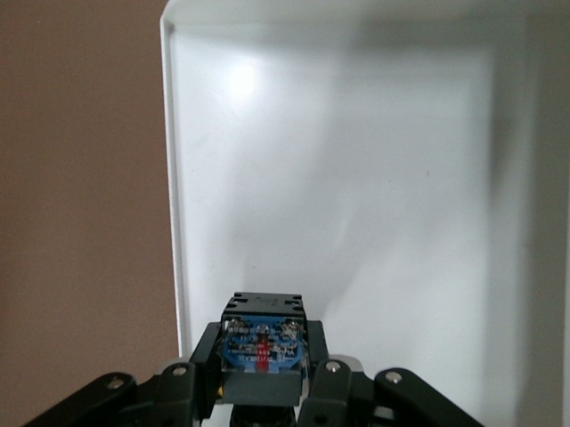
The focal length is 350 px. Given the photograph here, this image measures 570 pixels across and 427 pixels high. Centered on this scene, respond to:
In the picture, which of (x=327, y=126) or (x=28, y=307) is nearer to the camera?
(x=327, y=126)

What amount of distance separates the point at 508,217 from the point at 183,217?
0.564 ft

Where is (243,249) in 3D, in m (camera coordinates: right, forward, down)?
(-0.023, 0.182, 0.018)

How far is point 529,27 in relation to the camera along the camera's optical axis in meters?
0.173

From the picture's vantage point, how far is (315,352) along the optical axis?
0.130 meters

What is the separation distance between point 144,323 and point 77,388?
0.078m

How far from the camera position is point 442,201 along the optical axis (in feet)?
0.595

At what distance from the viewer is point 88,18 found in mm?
249

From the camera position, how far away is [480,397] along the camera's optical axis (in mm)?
191

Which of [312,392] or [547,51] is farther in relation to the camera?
[547,51]

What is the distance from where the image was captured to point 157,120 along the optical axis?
25.5 cm

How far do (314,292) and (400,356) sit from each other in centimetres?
6.0

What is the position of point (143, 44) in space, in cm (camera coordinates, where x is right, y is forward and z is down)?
(-10.5, 25.1, -12.6)

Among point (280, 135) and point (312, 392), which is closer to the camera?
point (312, 392)

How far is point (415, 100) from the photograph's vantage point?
0.583 ft

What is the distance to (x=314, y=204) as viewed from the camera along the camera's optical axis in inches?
7.14

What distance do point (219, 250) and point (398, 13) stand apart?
0.491 ft
